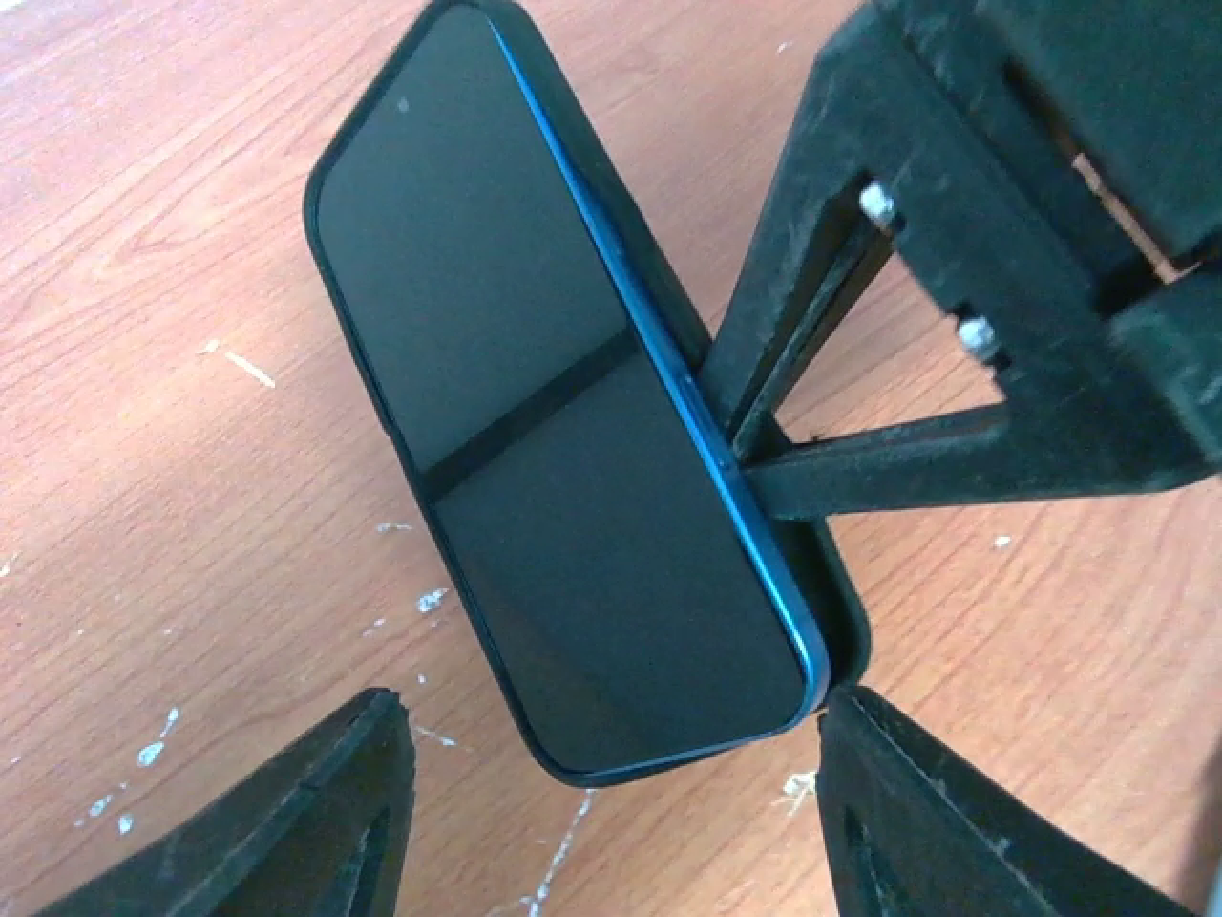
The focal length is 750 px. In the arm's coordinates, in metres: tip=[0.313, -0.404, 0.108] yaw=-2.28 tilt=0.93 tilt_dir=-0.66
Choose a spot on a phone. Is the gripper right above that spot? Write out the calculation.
Phone: at (646, 629)
Spot straight below the gripper: (634, 777)
Error right in the picture ≈ 0.003 m
Error up in the picture ≈ 0.022 m
Picture right, in the arm's axes = (cos(yaw), sin(yaw)) = (cos(-2.28), sin(-2.28)) = (-0.651, -0.759)
Picture up, in the arm's axes = (-sin(yaw), cos(yaw)) = (0.759, -0.651)
Move = error right × picture right + error up × picture up = 0.003 × (-0.651, -0.759) + 0.022 × (0.759, -0.651) = (0.015, -0.017) m
New position = tip + move = (0.313, -0.404) + (0.015, -0.017) = (0.328, -0.421) m
Distance to move = √(0.015² + (-0.017)²) = 0.023 m
Lined up (within 0.02 m)? 0.023 ≥ 0.02, so no
